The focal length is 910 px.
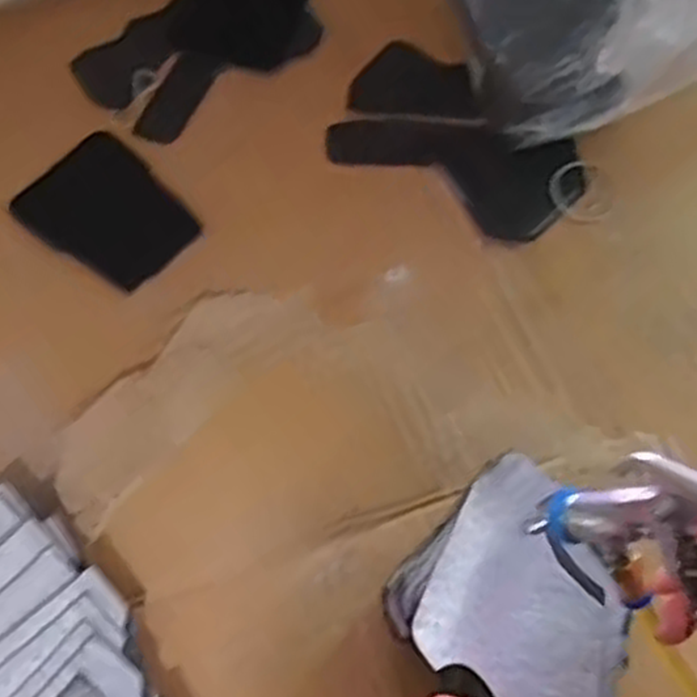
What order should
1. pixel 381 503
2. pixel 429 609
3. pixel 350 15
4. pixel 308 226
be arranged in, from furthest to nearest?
pixel 350 15 → pixel 308 226 → pixel 381 503 → pixel 429 609

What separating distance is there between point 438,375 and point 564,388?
0.276 ft

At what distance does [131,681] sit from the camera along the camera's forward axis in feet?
1.655

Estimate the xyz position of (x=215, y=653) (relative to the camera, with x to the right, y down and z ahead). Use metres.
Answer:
(-0.081, 0.186, 0.539)

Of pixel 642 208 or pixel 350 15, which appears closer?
pixel 642 208

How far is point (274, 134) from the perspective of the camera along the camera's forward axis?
0.692 meters

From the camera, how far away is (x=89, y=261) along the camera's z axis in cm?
66.2

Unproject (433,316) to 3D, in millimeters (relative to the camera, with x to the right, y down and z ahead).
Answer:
(57, -21, 628)

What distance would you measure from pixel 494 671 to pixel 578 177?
1.261 ft

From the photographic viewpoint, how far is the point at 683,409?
61.8 centimetres

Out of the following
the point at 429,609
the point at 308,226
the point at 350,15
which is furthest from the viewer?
the point at 350,15

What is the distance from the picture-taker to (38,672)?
0.501m

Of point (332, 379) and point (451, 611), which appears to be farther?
point (332, 379)

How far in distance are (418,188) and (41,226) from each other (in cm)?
28.1

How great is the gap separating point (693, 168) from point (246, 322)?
34.5 centimetres

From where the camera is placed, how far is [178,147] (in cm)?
69.4

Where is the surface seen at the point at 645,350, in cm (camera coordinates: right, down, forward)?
(20.2, 0.2, 63.4)

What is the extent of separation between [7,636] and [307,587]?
0.594 feet

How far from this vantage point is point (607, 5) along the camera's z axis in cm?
60.5

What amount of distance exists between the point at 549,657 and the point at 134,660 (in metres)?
0.234

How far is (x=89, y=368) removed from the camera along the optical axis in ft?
2.034

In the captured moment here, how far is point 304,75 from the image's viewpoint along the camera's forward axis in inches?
28.38
